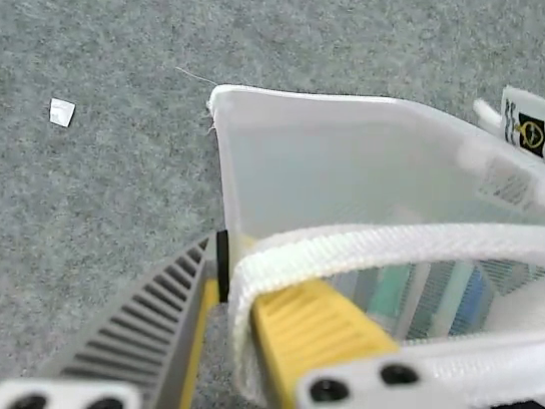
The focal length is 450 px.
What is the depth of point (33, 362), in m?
0.255
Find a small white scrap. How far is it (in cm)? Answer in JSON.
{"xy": [62, 110], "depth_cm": 26.6}
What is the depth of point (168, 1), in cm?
28.2
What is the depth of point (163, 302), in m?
0.098
